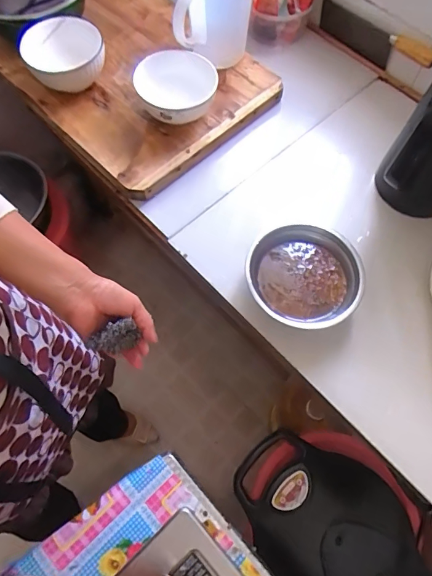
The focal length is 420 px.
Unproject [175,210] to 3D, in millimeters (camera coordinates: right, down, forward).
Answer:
(-87, -164, 885)

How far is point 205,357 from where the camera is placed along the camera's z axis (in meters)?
1.374

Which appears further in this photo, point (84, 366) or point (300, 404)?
point (300, 404)

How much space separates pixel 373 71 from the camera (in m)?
0.906

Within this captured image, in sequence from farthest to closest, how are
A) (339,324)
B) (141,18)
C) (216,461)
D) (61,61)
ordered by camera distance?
(216,461) > (141,18) > (61,61) > (339,324)

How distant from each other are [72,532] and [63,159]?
1188 millimetres

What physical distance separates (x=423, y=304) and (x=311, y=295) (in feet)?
0.639

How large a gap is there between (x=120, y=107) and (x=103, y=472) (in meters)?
0.972

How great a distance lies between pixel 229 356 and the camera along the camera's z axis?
1361 millimetres

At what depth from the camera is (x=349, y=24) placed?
897mm

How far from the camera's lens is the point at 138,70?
2.548 ft

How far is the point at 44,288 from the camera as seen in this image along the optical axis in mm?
454

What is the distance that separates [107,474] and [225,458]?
0.348 m

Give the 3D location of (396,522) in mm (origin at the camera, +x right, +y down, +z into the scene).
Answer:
(376, 490, 867)

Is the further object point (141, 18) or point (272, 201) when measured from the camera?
point (141, 18)

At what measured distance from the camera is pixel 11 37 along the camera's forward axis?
837 mm

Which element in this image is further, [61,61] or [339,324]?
[61,61]

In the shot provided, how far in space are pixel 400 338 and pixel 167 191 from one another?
53.8cm

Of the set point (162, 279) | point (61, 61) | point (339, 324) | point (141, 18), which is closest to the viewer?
point (339, 324)

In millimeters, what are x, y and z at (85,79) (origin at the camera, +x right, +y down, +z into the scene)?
(-244, -391, 780)

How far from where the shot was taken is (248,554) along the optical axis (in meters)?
0.631

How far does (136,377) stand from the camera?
1.371m

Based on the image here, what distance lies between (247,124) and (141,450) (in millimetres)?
979
